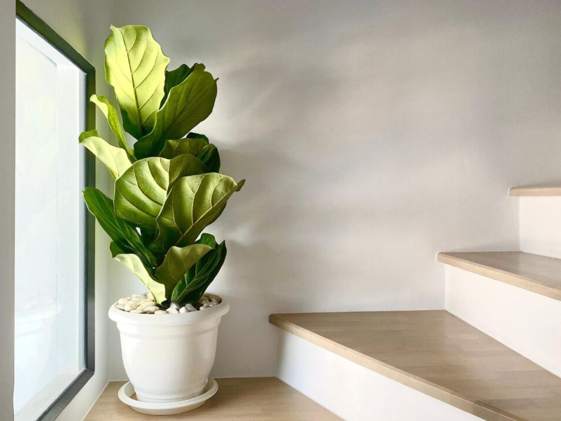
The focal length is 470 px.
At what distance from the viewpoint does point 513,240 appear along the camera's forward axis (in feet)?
7.24

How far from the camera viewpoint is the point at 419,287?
2146 mm

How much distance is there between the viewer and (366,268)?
2.12 m

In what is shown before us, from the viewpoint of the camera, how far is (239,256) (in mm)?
2030

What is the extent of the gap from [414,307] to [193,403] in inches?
41.8

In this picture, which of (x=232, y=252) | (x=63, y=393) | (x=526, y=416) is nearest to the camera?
(x=526, y=416)

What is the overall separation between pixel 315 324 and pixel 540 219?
3.47 ft

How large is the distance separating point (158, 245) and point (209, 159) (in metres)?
0.39

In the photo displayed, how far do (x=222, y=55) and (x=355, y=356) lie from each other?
52.3 inches

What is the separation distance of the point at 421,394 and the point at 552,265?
30.4 inches

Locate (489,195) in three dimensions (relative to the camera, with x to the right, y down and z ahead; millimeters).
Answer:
(942, -70, 2195)

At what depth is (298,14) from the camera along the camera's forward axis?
2068mm

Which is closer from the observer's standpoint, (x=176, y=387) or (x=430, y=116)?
(x=176, y=387)

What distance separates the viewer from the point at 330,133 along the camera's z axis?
2.09 m

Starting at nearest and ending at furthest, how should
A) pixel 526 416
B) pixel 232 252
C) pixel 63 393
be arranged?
pixel 526 416
pixel 63 393
pixel 232 252

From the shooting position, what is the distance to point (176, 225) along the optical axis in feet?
4.82

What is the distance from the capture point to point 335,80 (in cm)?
209

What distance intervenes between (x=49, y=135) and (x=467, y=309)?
5.51 ft

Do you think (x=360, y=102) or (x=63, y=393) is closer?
(x=63, y=393)

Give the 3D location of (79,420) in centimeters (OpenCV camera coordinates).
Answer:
(-67, 70, 154)

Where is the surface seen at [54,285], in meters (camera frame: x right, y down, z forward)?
(-0.72, 0.24, 1.47)

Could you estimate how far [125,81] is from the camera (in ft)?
4.86

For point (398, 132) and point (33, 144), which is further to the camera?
point (398, 132)
